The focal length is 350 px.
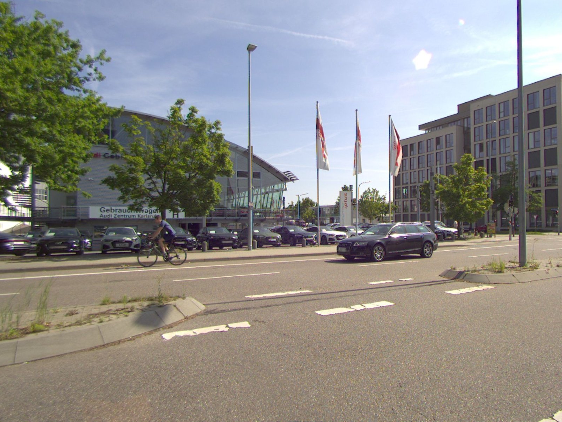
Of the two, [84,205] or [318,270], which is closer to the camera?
[318,270]

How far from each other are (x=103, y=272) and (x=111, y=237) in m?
8.15

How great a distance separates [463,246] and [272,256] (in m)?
11.4

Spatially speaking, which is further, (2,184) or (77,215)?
(77,215)

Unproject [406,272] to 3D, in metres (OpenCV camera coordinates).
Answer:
(3.35, 1.58, 9.02)

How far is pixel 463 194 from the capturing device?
28.2 meters

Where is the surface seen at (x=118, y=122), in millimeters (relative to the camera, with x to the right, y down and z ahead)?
(-7192, -3781, 15919)

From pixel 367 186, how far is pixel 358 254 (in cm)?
4119

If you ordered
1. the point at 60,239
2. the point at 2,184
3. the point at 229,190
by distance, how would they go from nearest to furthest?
the point at 60,239 → the point at 2,184 → the point at 229,190

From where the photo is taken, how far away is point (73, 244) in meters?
17.4

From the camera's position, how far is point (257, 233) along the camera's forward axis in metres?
22.0

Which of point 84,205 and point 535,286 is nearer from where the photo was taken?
point 535,286

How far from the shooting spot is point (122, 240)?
59.7 feet

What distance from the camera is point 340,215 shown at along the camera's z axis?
3079 cm

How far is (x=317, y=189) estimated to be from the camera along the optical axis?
2152 centimetres

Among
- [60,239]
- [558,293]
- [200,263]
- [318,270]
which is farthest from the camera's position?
[60,239]

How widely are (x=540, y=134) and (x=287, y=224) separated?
49002 mm

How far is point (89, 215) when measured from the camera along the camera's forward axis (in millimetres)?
31209

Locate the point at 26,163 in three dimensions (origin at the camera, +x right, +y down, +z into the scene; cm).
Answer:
(-996, -179, 1430)

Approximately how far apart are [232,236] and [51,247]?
873 centimetres

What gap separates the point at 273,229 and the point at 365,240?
10301 mm

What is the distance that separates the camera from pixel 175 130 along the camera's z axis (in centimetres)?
1680

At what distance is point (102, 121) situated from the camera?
15533mm
